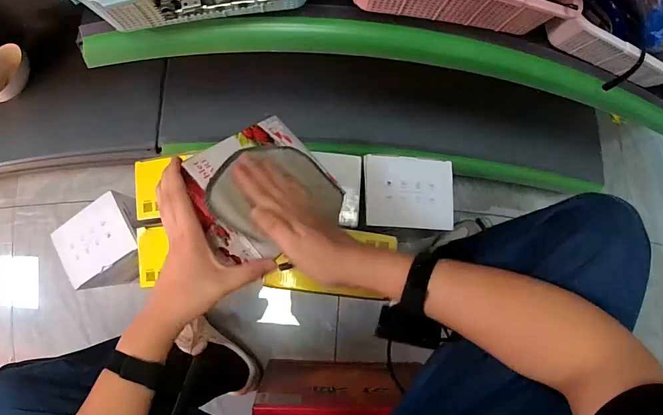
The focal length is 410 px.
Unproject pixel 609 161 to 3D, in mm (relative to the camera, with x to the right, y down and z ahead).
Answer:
(795, -181, 976)

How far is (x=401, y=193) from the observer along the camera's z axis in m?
0.654

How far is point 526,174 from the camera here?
35.21 inches

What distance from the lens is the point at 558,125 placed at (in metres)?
0.847

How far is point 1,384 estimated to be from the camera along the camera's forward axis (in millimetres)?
307

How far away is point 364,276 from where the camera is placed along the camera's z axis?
39.8 centimetres

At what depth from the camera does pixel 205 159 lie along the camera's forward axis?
455 millimetres

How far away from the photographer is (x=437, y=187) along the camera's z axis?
25.95 inches

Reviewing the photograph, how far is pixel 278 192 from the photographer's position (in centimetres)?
47.6

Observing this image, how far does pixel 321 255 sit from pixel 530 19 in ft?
1.121

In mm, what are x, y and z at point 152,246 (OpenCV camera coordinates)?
(-275, 53, 590)

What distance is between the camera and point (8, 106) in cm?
73.3

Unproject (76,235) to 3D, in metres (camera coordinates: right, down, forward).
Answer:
(-0.432, 0.029, 0.602)
